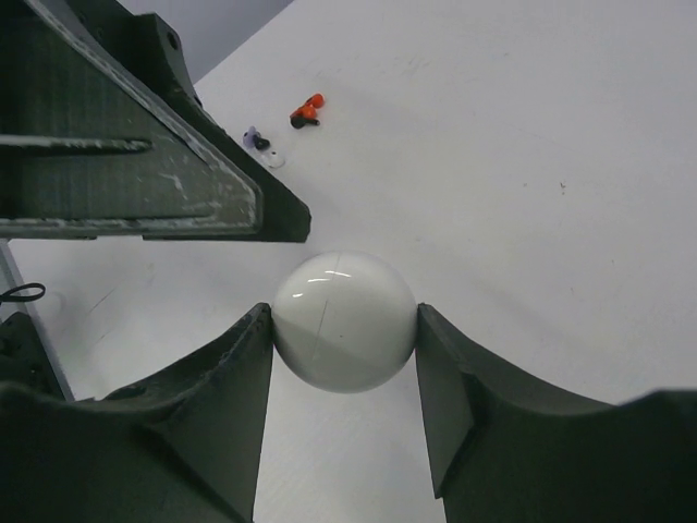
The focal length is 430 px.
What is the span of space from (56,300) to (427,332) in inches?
18.29

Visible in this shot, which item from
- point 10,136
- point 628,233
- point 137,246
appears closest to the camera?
point 10,136

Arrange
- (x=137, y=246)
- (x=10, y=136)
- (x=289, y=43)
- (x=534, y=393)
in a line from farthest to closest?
(x=289, y=43), (x=137, y=246), (x=10, y=136), (x=534, y=393)

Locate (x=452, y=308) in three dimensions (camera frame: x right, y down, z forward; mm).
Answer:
(75, 33, 312)

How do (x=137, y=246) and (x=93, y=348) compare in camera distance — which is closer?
(x=93, y=348)

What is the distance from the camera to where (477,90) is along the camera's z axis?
0.41 meters

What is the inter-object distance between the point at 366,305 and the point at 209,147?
0.06m

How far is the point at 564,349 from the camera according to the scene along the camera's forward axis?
27.6 centimetres

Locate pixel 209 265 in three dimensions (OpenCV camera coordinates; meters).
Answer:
(-0.134, 0.001, 0.405)

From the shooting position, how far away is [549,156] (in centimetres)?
35.3

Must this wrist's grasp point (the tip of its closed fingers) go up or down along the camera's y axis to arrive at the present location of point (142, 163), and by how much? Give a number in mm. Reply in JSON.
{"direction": "up", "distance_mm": 45}

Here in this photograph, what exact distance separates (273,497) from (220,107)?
17.58 inches

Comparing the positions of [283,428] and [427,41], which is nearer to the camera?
[283,428]

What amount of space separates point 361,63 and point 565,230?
0.31 metres

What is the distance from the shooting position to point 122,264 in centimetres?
44.3

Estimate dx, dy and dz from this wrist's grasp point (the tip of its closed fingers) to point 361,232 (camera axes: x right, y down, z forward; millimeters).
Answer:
(11, -45, 222)

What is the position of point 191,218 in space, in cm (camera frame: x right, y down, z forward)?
(-4.3, -1.2, 11.5)

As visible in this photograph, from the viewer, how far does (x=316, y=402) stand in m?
0.31

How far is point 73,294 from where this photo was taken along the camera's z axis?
1.452 feet

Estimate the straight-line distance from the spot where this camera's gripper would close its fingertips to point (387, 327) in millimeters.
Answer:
24

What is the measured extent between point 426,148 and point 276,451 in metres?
0.29

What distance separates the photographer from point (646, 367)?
0.26 m

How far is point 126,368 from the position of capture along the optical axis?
374 mm

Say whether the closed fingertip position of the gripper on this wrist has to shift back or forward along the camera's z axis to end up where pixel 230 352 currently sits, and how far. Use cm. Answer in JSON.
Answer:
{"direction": "back", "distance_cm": 5.0}

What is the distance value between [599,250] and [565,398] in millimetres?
269

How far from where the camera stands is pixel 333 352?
0.13 meters

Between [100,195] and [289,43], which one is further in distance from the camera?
[289,43]
